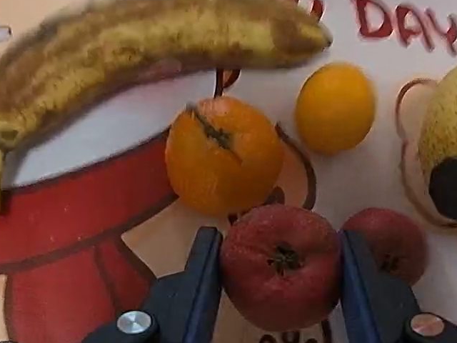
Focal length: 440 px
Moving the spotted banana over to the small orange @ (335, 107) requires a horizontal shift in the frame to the right.
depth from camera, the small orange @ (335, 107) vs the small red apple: farther
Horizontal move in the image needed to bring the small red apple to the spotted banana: left.
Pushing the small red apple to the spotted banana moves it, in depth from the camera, farther
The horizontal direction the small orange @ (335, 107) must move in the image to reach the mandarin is left.
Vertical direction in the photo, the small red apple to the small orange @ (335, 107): up.
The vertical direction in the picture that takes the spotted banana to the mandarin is down.
